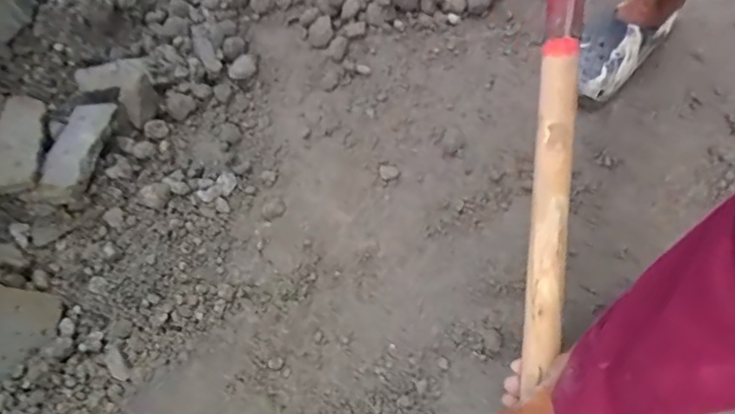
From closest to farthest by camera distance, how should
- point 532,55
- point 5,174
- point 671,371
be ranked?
point 671,371
point 5,174
point 532,55

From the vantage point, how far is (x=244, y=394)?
2.394 feet

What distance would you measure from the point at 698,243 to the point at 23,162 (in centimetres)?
85.2

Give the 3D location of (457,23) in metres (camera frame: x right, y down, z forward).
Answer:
(0.172, -0.353, 1.080)

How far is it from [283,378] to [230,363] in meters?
0.08

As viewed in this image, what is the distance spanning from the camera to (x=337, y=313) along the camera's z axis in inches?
31.74

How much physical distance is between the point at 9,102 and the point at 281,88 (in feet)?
1.48

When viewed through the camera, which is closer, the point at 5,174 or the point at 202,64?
the point at 5,174

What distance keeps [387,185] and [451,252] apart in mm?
159

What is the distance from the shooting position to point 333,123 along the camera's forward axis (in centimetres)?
98.6

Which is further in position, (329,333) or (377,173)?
(377,173)

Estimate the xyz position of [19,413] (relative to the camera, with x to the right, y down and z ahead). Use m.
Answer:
(-0.446, 0.265, 0.681)

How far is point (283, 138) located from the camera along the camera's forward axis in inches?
38.55

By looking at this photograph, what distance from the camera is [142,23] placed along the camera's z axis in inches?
40.92

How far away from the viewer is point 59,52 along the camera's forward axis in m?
0.97

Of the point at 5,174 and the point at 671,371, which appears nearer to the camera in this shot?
the point at 671,371

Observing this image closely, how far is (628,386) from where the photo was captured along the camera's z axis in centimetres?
36.0

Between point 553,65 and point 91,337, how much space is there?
69.7 centimetres

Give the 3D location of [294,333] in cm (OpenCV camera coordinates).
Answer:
(-10.7, 18.5, 79.0)

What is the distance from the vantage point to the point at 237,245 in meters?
0.86

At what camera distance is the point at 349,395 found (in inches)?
28.76

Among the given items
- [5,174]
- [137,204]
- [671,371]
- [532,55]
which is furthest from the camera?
[532,55]

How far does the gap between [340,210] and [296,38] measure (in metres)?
0.41
